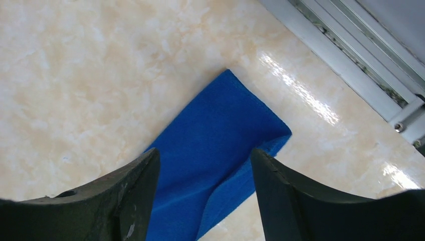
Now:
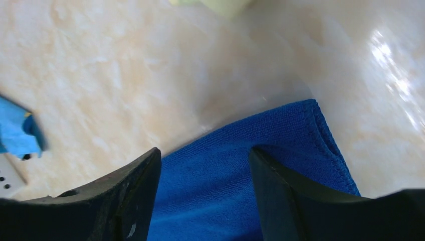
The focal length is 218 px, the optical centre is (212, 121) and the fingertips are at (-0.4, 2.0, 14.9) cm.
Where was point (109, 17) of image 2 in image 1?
[32, 21]
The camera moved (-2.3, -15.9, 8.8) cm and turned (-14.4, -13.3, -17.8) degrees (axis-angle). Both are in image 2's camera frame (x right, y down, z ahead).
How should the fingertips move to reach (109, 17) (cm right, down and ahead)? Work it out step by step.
In image 1: (32, 21)
Lens distortion: small
With the camera's turn undone = (32, 21) rotated by (14.4, 13.3, 17.8) degrees = (127, -82)
Shift in y = -82 - 17 = -99 px
Pixels from centre = -82 - 121 = -203 px
Depth = (focal length * move down - pixels from centre * move ahead) / shift = (218 * (-15.9) - (-203) * 8.8) / (-99) = (-3466.2 - (-1786.4)) / (-99) = -1679.8 / (-99) = 17.0 cm
Right of the camera ~ -8.2 cm
Down from the camera ~ -8.3 cm
From the fingertips = (right, down, depth) - fingertips = (-8.2, -8.3, 17.0) - (-0.4, 2.0, 14.9) = (-7.8, -10.3, 2.1) cm
Between the fingers? no
